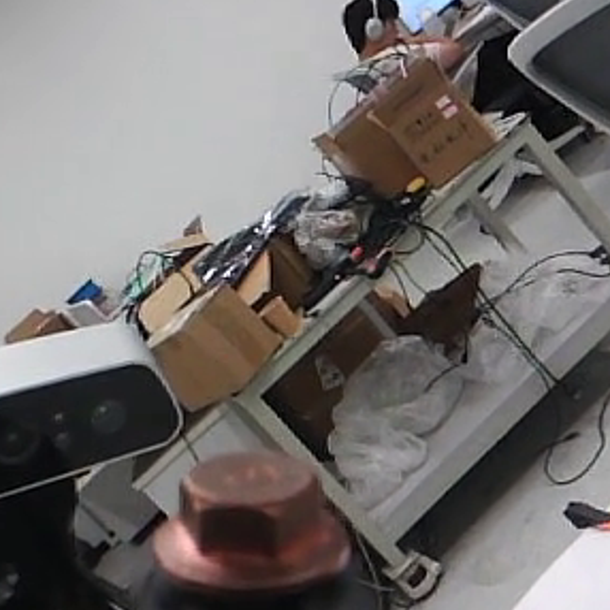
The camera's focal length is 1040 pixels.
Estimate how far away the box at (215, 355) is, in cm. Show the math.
Real span ≈ 21.2 cm
Opposite edges: (176, 316), (244, 384)
Span in pixels = sqrt((244 - 176)^2 + (384 - 316)^2) = 96 px
Depth = focal length * real span / span in pixels = 1040 * 21.2 / 96 = 229.7 cm
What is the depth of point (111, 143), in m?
3.79
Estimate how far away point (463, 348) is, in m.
2.67
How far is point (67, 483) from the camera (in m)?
0.26
